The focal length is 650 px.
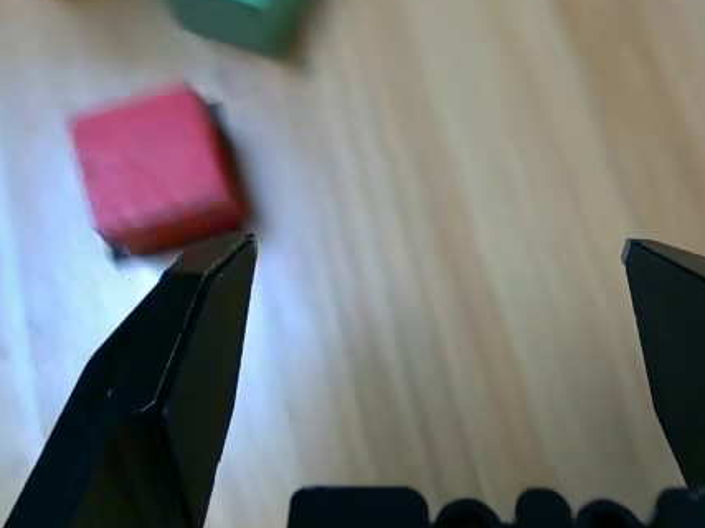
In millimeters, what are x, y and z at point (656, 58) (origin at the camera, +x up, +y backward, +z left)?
(82, -249, -121)

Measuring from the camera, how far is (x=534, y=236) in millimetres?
236

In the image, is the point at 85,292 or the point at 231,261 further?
the point at 85,292

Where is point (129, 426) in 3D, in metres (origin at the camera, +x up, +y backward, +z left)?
(-0.019, -0.080, 0.026)

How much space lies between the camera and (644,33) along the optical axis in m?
0.251

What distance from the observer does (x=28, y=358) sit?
9.02 inches

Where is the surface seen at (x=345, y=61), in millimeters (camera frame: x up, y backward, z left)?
(78, -249, 2)

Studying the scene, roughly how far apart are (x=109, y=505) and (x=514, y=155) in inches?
7.86

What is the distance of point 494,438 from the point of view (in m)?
0.223

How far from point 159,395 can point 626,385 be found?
0.188 metres

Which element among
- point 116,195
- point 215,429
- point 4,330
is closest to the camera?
point 215,429

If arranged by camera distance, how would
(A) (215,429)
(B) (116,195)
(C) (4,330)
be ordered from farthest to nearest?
(C) (4,330)
(B) (116,195)
(A) (215,429)

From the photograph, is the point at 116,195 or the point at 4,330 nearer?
the point at 116,195

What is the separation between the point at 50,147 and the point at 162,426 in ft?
0.631

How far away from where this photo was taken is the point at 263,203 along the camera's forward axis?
0.785ft

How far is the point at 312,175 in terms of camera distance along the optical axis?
241 millimetres

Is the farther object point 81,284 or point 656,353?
point 81,284

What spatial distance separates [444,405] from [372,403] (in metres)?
0.025

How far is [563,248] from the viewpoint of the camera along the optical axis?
0.772ft

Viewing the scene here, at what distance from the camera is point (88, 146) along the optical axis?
20.2 centimetres

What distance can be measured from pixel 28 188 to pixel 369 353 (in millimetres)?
136

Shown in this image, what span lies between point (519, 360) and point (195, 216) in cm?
12.0

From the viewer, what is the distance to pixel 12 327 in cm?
23.1
